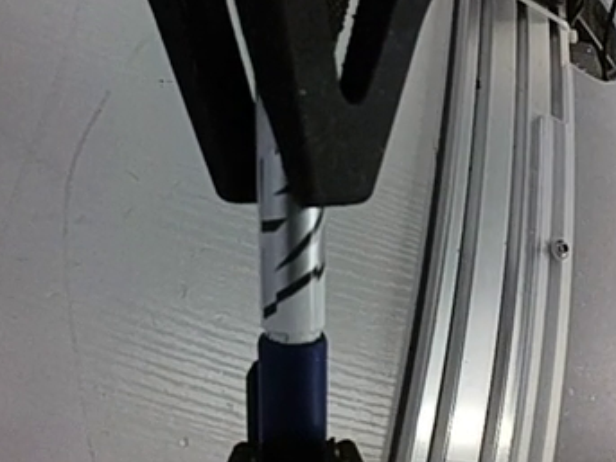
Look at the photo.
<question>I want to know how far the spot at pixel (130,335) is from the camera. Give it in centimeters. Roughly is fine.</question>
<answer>It's about 23 cm away.</answer>
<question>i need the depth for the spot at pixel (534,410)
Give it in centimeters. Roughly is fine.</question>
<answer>About 29 cm.</answer>
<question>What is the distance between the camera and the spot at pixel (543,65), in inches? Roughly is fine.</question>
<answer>Maybe 14 in.</answer>
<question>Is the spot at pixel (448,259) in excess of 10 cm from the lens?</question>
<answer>yes</answer>
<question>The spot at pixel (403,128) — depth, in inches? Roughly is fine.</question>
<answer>It's about 12 in away.</answer>
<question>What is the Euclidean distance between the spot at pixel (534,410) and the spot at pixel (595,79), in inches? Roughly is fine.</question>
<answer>Best guess: 9 in.</answer>
